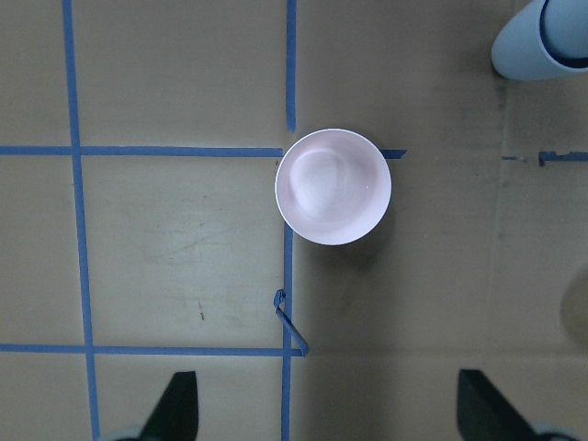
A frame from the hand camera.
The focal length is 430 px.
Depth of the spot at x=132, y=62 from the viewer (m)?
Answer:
0.458 m
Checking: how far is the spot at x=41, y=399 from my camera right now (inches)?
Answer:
20.7 in
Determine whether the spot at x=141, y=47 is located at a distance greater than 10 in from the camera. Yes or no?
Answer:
yes
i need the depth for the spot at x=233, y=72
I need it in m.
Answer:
0.460 m
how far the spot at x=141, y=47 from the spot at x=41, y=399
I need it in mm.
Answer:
439 mm
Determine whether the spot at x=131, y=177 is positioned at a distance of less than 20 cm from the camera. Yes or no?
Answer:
no
